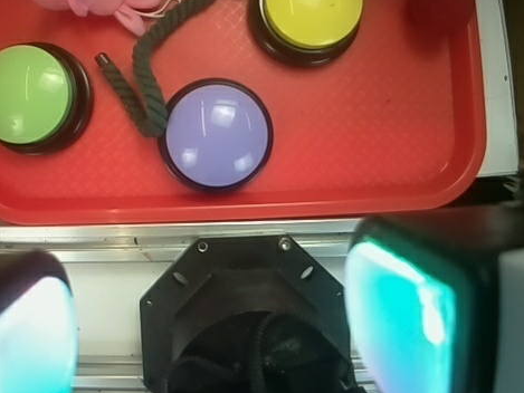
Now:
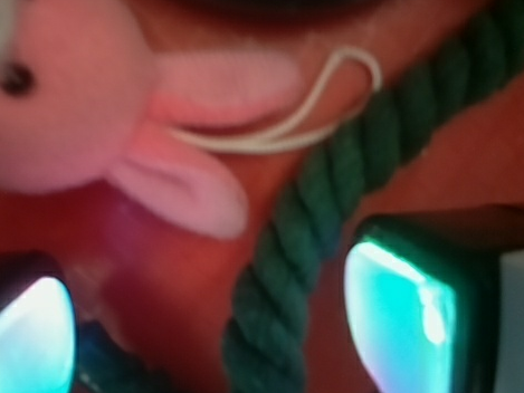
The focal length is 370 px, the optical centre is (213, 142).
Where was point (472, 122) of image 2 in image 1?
[204, 16]
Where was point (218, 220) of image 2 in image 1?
[136, 27]
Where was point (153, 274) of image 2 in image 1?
[120, 46]
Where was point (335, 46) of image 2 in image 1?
out of view
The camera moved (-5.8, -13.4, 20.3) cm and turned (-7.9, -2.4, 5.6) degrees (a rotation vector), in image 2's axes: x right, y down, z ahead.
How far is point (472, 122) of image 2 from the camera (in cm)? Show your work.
Match in image 1: (204, 16)
Lens distortion: too large to triangulate
Depth ≈ 7.1 cm
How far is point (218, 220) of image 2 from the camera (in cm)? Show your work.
Match in image 1: (136, 27)
Lens distortion: small
With the camera's turn undone = (136, 27) rotated by (7.9, 2.4, -5.6) degrees = (135, -23)
Shift in y = -23 - 220 = -243 px
Pixels from centre = -23 - 142 = -165 px
Depth = (focal length * move down - pixels from centre * move ahead) / shift = (370 * (-13.4) - (-165) * 20.3) / (-243) = (-4958 - (-3349.5)) / (-243) = -1608.5 / (-243) = 6.6 cm
